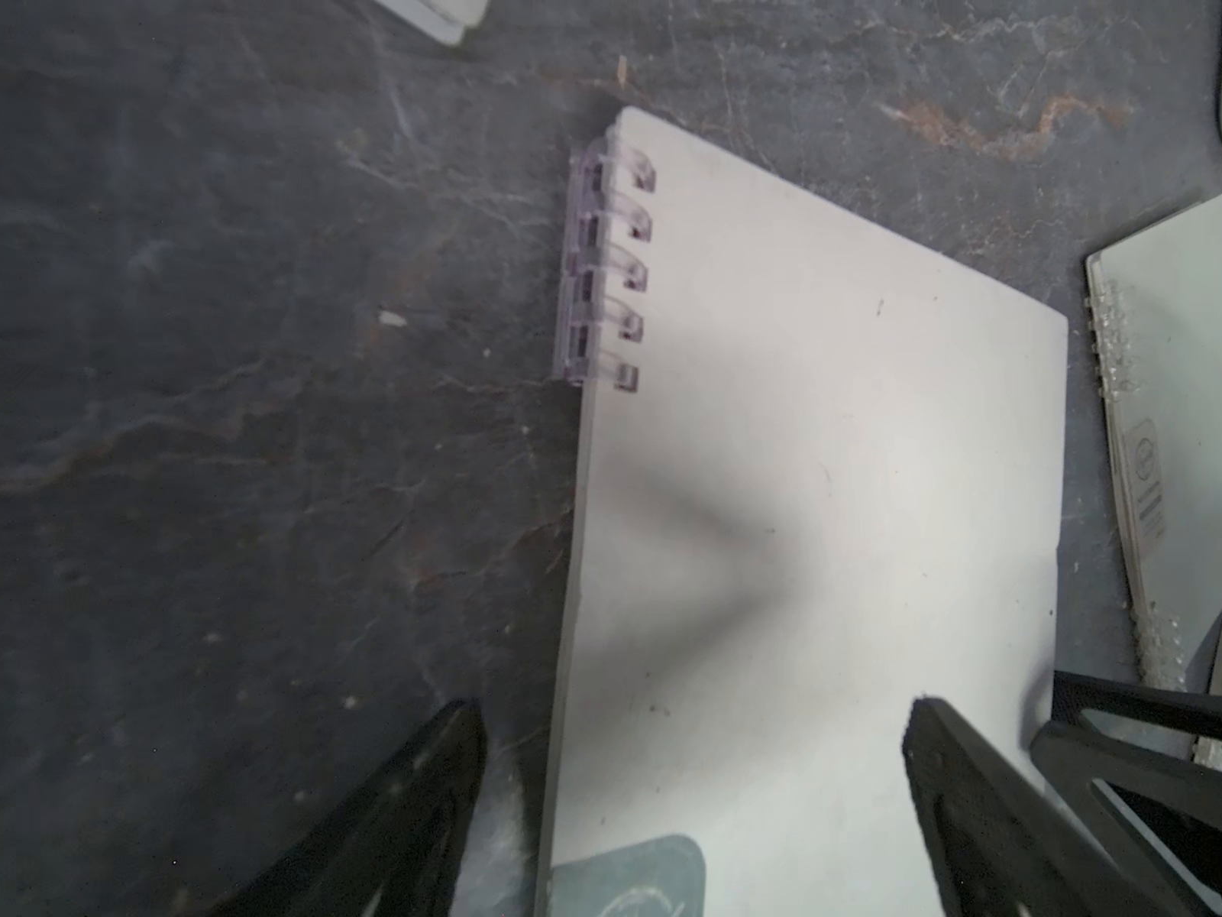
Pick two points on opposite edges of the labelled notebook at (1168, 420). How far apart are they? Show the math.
True size ≈ 21.1 cm
Endpoints: (1156, 224), (1185, 666)
Size in the image = √((1185 - 1156)² + (666 - 224)²) = 443 px
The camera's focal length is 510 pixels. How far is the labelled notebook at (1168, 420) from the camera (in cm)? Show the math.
Distance = focal length × true size / size in the image = 510 × 21.1 / 443 = 24.3 cm
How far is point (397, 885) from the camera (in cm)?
7.8
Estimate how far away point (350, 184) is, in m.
0.087
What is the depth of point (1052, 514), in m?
0.196
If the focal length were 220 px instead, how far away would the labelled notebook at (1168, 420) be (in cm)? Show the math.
Distance = focal length × true size / size in the image = 220 × 21.1 / 443 = 10.5 cm
